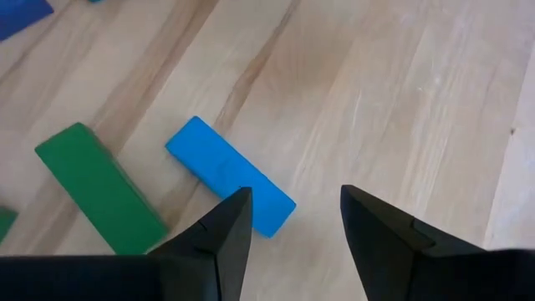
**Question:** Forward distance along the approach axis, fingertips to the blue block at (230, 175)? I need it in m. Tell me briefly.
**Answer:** About 0.035 m.

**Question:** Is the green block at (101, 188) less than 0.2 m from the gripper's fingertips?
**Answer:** yes

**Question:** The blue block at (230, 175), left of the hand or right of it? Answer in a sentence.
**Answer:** I'm going with left.

